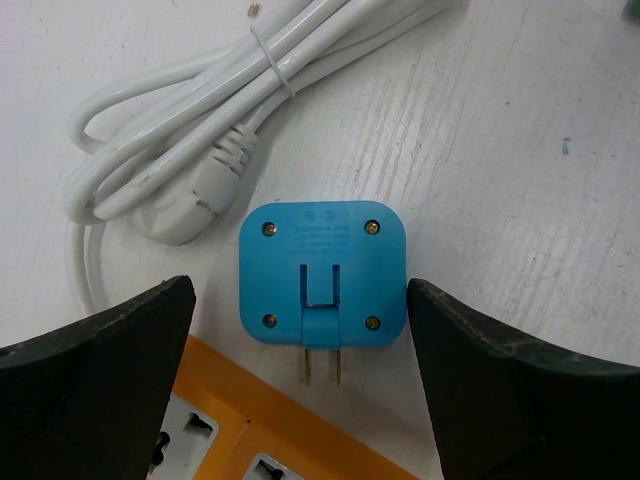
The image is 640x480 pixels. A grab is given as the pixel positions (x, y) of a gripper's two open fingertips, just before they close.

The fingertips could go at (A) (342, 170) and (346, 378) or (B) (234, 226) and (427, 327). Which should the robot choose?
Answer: A

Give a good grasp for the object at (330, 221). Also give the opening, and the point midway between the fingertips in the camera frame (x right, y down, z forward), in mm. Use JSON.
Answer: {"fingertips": [[234, 276], [422, 269]], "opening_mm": 77, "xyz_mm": [5, 12, 161]}

